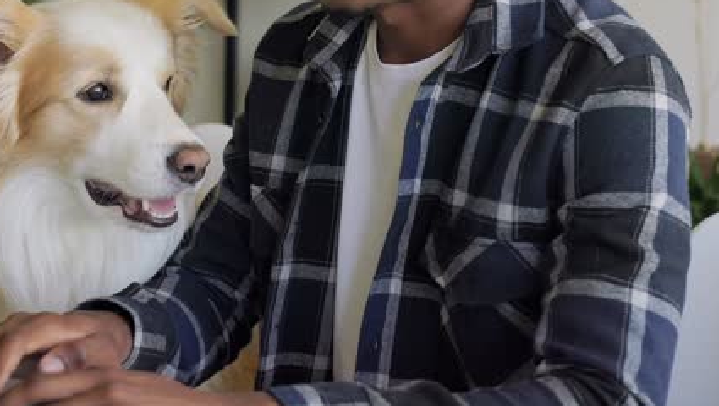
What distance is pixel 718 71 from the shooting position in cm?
285

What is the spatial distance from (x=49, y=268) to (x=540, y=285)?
851mm

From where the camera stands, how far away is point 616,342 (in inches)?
50.2

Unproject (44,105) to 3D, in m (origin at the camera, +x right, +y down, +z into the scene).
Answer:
(-0.39, -0.12, 2.03)

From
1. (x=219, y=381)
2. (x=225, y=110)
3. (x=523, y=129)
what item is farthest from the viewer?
(x=225, y=110)

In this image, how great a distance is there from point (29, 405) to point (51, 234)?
910 millimetres

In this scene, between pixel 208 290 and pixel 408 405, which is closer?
pixel 408 405

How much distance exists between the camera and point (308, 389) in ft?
3.97

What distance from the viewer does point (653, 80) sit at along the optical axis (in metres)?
1.38

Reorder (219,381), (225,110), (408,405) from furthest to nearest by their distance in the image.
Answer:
1. (225,110)
2. (219,381)
3. (408,405)

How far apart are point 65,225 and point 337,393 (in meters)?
0.95

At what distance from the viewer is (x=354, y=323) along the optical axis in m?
1.59

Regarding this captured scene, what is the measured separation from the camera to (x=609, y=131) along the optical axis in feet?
4.50

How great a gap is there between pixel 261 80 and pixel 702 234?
18.2 inches

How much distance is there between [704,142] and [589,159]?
1437 mm

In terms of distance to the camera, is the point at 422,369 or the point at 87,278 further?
the point at 87,278

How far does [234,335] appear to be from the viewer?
1640mm

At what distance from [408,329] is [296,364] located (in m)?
0.15

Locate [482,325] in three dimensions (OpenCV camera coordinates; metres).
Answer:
(0.11, 0.11, 1.46)

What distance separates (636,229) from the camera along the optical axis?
1.32 meters

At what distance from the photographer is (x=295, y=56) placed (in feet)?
5.54

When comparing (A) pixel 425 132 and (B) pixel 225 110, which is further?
(B) pixel 225 110

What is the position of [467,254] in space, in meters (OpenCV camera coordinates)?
(0.09, 0.04, 1.46)
